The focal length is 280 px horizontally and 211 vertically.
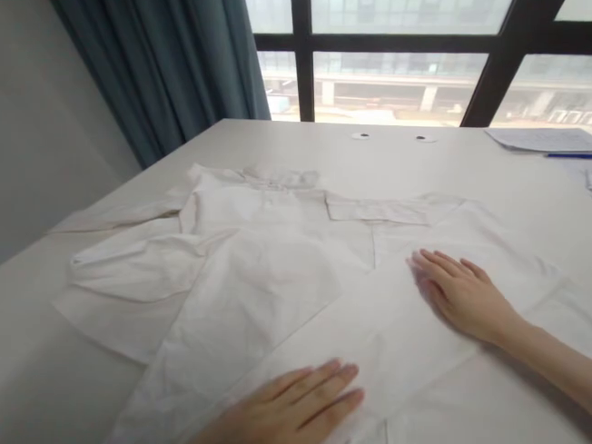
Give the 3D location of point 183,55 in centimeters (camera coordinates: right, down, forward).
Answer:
(-42.3, -84.3, 111.7)

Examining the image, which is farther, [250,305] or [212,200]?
[212,200]

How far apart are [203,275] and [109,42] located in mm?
1289

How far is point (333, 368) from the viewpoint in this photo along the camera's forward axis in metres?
0.287

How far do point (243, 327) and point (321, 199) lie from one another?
327mm

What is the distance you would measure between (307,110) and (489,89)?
80.0 cm

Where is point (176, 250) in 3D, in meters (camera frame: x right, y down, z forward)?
(-0.166, 0.053, 0.421)

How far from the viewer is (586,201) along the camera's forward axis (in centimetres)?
50.7

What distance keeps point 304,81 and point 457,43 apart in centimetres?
63.4

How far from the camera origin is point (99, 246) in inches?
16.34

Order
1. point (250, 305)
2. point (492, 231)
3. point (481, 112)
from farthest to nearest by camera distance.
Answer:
point (481, 112), point (492, 231), point (250, 305)

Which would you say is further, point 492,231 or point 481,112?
point 481,112

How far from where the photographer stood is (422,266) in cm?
37.6

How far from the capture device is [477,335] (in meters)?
0.289

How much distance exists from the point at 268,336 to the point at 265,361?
3.2 centimetres

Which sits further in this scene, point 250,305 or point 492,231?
point 492,231

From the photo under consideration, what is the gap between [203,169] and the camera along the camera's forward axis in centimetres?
65.4

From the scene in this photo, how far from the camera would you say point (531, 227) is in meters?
0.451

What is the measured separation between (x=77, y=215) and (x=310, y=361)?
549 millimetres

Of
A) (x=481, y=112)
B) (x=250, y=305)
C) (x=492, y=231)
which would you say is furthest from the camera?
(x=481, y=112)

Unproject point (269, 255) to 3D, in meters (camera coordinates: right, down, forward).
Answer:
(-0.037, 0.066, 0.422)

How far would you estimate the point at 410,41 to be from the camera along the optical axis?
43.91 inches

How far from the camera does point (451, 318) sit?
31.2cm
